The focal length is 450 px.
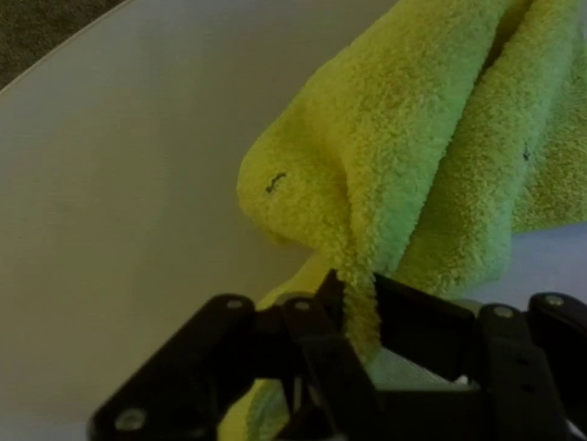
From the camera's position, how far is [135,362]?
0.870 ft

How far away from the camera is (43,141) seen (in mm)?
253

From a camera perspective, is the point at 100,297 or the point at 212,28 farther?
the point at 100,297

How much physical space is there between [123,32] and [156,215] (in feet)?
0.333

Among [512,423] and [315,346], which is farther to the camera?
[315,346]

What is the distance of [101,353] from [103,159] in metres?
0.117

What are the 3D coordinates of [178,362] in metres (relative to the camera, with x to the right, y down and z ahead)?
(-0.026, 0.032, 0.099)

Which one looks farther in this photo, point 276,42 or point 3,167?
point 3,167

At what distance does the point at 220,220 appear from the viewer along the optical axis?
0.246 metres

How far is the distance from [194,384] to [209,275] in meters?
0.160

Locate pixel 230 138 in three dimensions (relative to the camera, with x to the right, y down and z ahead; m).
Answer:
(-0.034, -0.044, 0.239)

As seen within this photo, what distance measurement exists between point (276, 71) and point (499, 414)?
0.640 ft

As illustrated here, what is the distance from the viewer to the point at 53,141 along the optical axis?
252 mm

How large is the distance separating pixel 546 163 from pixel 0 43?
1201mm

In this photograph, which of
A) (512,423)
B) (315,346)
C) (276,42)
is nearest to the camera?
(512,423)

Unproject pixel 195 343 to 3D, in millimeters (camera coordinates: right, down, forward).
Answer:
(-24, 30, 107)

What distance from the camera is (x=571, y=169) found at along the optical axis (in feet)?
0.726

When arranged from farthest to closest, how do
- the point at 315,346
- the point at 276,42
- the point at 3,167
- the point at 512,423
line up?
the point at 3,167, the point at 276,42, the point at 315,346, the point at 512,423

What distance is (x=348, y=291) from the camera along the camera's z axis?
0.495ft

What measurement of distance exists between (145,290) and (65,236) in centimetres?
5.8

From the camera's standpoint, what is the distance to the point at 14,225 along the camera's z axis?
0.263 meters

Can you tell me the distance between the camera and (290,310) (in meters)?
0.123

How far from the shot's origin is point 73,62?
24.5cm
